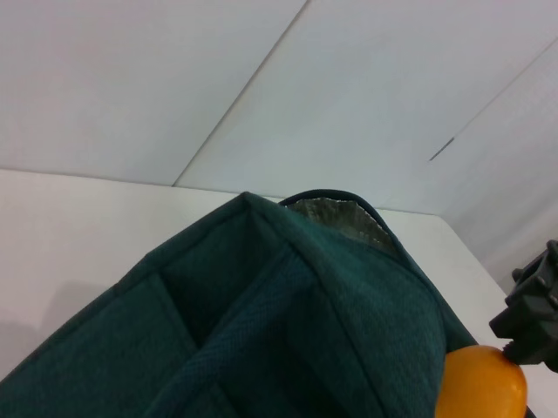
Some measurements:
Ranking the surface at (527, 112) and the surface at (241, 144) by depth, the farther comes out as the surface at (527, 112).
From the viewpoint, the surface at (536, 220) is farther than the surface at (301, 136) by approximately 0.830 metres.
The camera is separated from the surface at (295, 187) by 0.624 metres.
